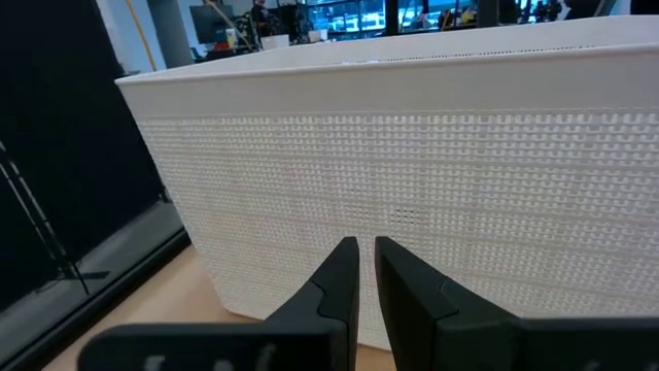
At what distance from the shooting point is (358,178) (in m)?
0.189

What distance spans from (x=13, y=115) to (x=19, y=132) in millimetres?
76

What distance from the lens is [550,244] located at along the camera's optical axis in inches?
6.75

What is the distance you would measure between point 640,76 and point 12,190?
2.143 m

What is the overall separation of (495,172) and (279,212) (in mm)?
133

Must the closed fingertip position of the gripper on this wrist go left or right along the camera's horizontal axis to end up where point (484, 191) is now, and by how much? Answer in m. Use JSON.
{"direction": "right", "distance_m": 0.067}

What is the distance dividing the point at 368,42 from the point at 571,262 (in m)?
0.344

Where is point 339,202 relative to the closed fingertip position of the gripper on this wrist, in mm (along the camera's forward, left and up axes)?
(93, 6, 11)

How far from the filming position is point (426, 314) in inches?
2.43

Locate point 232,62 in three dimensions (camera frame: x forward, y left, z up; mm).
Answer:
(334, 101, 127)

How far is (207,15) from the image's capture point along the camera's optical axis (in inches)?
142.27

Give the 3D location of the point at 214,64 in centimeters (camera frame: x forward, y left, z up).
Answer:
(31.2, 11.1, 11.7)

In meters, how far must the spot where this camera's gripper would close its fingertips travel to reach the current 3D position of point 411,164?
0.079

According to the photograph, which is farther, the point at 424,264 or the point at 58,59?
the point at 58,59

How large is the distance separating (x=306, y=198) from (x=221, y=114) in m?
0.072

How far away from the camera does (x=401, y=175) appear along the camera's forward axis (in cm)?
17.9

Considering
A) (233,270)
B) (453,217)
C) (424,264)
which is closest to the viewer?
(424,264)

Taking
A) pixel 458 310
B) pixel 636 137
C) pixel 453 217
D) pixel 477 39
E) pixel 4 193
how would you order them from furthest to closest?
pixel 4 193, pixel 477 39, pixel 453 217, pixel 636 137, pixel 458 310

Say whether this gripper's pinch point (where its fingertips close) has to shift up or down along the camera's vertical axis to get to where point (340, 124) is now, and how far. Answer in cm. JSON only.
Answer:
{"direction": "up", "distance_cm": 5.3}

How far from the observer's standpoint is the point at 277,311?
0.061m

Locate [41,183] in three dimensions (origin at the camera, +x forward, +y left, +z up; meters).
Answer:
(1.664, 1.467, 0.027)

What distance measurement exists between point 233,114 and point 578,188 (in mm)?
183

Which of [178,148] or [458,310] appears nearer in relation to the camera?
[458,310]

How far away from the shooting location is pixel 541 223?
0.548ft

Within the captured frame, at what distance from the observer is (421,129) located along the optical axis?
6.40 inches

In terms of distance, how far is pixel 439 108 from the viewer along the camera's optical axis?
15.5 cm

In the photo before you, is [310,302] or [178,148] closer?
[310,302]
